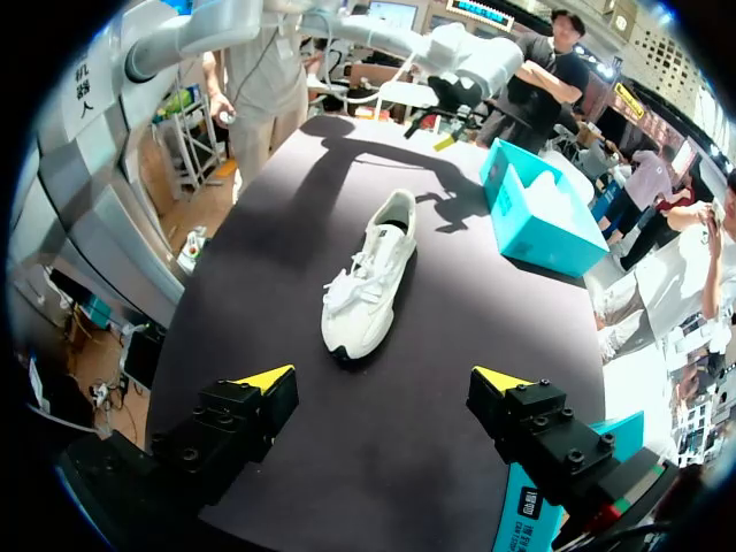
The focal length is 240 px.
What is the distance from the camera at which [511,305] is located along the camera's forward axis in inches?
17.86

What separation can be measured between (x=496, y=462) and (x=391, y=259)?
38.6 centimetres

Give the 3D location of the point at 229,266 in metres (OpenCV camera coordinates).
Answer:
(-0.298, -0.032, 0.399)

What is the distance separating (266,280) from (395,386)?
28.6 centimetres

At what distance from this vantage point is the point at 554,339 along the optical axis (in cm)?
42.6

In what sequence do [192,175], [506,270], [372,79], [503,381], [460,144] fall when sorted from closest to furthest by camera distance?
[503,381] → [506,270] → [460,144] → [192,175] → [372,79]

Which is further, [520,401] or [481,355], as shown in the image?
[481,355]

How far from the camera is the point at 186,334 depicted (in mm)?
317

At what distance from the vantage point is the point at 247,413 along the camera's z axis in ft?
0.210

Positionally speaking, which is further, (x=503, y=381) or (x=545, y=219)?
(x=545, y=219)

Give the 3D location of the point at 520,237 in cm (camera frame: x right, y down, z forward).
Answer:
(29.7, -9.9, 46.1)

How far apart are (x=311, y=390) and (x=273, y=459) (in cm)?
13.0

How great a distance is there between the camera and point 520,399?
0.067m

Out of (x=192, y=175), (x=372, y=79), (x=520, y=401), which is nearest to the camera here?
(x=520, y=401)

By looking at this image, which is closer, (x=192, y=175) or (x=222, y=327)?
(x=222, y=327)

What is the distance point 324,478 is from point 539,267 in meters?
0.641

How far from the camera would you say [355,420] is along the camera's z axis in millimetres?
310

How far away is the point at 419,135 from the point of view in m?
0.786

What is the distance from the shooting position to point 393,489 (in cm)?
25.9

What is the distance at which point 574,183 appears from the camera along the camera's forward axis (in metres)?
0.983

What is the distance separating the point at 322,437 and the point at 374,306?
0.209m

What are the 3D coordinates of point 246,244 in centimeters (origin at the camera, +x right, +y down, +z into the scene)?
(-27.8, -7.8, 43.1)

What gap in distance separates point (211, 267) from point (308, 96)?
102.23 inches
